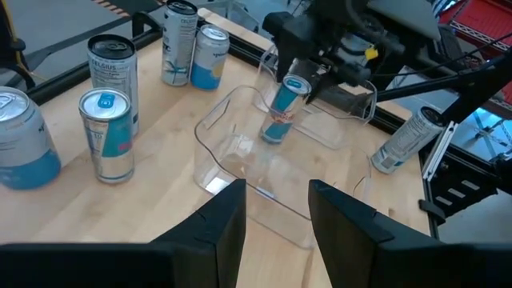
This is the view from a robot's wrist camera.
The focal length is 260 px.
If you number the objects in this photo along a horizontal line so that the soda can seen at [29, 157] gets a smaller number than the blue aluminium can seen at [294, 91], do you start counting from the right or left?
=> Left.
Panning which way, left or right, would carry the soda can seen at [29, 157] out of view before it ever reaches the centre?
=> Right.
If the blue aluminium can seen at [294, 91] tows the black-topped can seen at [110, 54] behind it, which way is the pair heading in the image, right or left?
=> Right.
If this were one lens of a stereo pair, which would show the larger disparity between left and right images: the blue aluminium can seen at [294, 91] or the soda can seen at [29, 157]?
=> The soda can.
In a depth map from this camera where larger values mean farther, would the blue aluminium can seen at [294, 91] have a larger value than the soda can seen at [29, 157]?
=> Yes.
